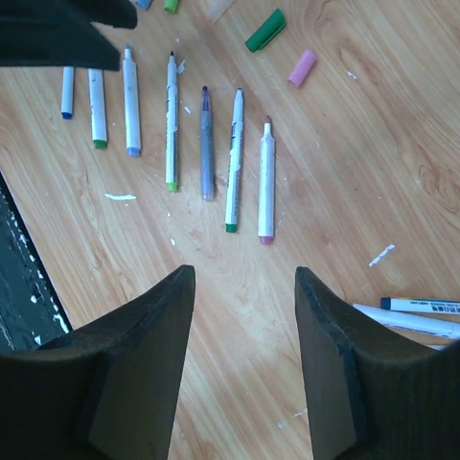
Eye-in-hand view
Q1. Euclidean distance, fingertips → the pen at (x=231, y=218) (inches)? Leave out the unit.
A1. 7.2

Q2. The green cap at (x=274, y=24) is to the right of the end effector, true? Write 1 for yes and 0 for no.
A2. 1

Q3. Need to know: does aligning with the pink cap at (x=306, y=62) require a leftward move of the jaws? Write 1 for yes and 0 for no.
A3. 0

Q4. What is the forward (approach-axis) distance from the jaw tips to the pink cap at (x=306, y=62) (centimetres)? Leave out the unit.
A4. 23.7

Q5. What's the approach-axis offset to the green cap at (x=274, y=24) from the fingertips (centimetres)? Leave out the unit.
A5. 26.6

